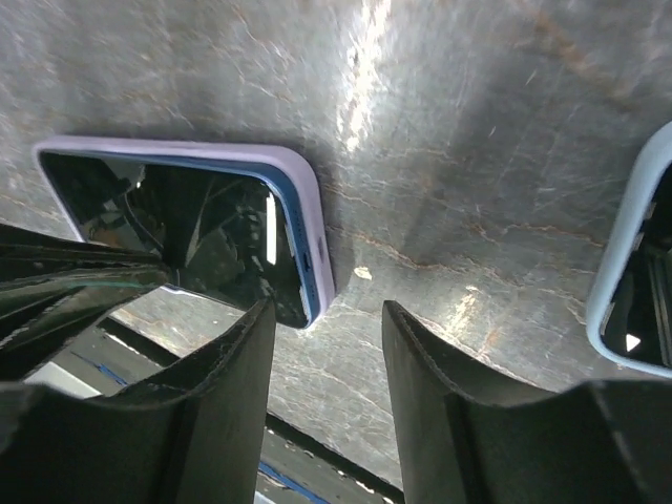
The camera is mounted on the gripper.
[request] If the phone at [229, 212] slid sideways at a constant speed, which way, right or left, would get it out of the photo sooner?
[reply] Left.
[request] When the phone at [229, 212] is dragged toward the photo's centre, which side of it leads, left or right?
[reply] Right.
